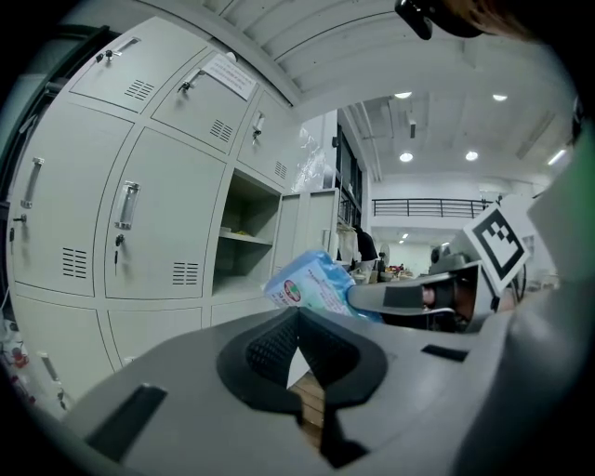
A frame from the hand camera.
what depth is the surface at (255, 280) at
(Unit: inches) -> roughly 27.8 inches
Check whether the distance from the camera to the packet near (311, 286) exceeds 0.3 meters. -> nope
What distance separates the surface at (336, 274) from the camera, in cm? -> roughly 15.3 centimeters
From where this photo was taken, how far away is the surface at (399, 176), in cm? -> roughly 528.7 centimeters
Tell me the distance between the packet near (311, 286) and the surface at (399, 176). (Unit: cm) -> roughly 750.8 centimeters
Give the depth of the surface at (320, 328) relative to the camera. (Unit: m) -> roughly 0.077 meters
